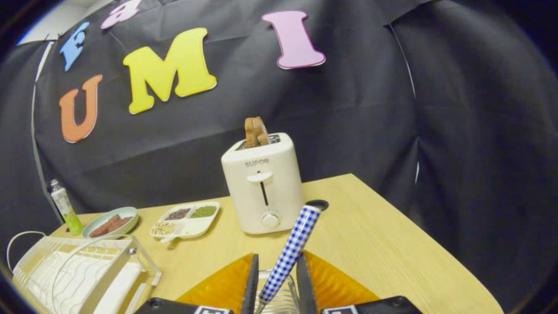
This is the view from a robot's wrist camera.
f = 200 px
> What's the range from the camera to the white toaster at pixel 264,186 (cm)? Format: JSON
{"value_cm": 29.8}
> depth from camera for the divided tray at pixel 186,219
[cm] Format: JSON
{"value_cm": 42.0}
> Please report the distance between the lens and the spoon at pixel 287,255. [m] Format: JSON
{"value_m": 0.117}
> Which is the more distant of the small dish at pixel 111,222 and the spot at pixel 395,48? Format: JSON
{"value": "spot at pixel 395,48"}
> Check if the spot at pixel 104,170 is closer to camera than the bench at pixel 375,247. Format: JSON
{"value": false}
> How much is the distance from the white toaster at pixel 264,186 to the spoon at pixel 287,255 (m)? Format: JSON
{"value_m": 0.184}
